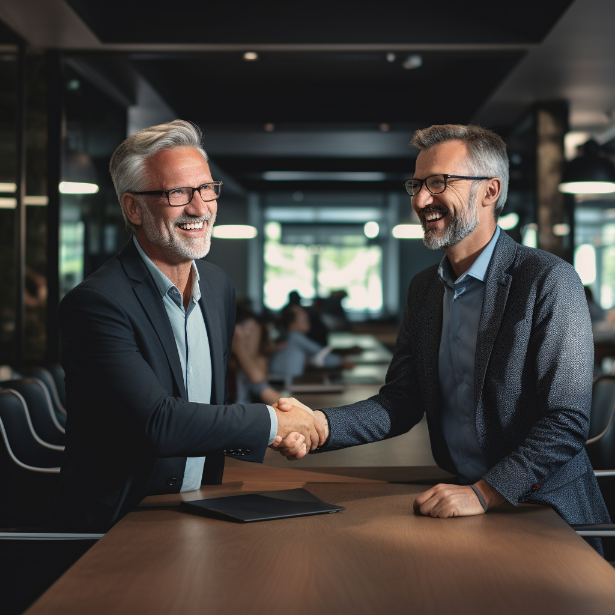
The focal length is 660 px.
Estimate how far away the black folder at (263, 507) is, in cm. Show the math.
Opposite edges: (181, 502), (344, 508)
Real size ≈ 34.9 cm
Size in the image = sqrt((344 - 181)^2 + (508 - 502)^2) = 163 px
Distance from the camera = focal length * real size / size in the image = 660 * 34.9 / 163 = 141.3 cm
